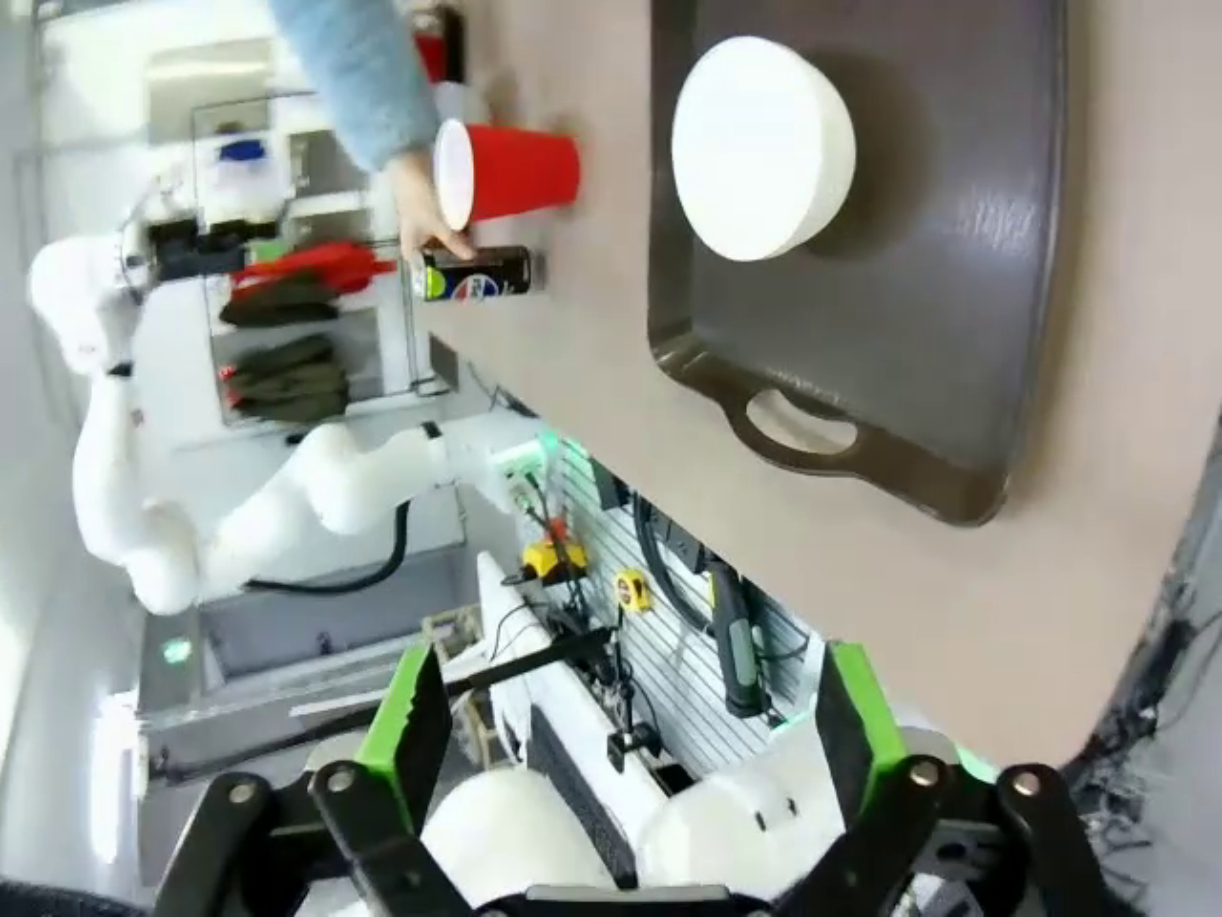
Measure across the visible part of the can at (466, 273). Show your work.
True size ≈ 12.0 cm
Opposite edges: (413, 277), (533, 270)
Apparent size = √((533 − 413)² + (277 − 270)²) = 120 px
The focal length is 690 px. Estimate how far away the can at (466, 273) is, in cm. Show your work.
Depth = focal length × true size / apparent size = 690 × 12.0 / 120 = 69.0 cm
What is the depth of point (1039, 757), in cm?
28.1
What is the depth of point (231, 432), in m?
3.875
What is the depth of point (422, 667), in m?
0.127
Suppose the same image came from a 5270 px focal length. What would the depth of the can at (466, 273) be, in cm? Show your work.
Depth = focal length × true size / apparent size = 5270 × 12.0 / 120 = 527.0 cm
